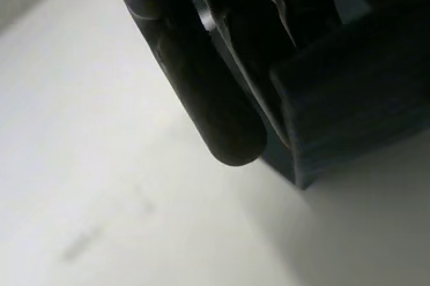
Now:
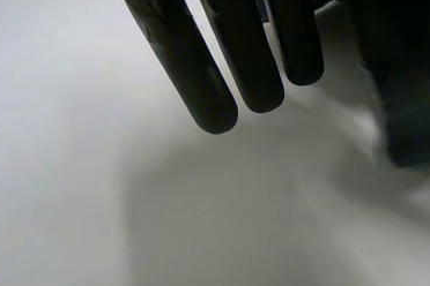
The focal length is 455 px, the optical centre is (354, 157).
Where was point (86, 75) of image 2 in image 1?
[122, 49]
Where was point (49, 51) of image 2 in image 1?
[97, 46]
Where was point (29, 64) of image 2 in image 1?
[90, 56]
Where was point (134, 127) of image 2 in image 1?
[155, 61]
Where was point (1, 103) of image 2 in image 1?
[87, 78]
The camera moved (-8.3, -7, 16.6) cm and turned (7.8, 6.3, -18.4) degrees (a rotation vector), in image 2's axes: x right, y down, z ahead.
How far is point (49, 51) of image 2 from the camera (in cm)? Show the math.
In image 1: (97, 46)
Lens distortion: too large to triangulate
Estimated depth ≈ 26.4 cm
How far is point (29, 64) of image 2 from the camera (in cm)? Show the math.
In image 1: (90, 56)
Lens distortion: too large to triangulate
Estimated depth ≈ 25.3 cm
